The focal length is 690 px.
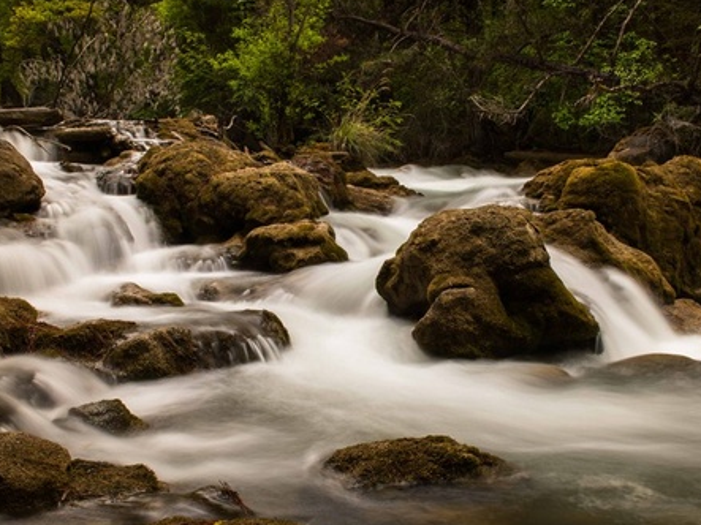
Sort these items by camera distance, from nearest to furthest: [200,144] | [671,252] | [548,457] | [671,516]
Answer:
[671,516]
[548,457]
[671,252]
[200,144]

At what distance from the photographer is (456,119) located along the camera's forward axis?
787 inches

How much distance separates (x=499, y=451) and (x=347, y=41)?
17363 mm

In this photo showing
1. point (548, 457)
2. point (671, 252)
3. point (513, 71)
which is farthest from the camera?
point (513, 71)

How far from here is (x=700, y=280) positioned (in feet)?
31.5

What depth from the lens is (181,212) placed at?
453 inches

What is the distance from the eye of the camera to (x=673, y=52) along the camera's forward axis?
702 inches

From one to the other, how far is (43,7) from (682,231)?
1764cm

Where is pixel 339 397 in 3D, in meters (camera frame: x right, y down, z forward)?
(-0.10, 1.18, 6.04)

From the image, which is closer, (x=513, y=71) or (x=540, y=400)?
(x=540, y=400)

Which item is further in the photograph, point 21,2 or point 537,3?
point 21,2

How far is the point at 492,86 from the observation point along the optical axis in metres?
18.5

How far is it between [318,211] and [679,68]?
10.4 metres

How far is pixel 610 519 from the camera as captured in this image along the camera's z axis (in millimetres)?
3570

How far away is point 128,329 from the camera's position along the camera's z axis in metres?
6.39

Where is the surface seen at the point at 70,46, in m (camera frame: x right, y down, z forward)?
(-7.81, -6.02, 19.70)

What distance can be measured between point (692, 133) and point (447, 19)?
8.35 meters

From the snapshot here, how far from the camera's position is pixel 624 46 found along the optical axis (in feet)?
54.7

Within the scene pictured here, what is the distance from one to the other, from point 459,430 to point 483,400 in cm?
76

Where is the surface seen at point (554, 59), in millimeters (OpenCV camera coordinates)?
(4982, -4954, 16913)

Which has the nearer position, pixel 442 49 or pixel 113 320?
pixel 113 320

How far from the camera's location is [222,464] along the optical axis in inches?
177

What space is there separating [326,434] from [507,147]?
650 inches
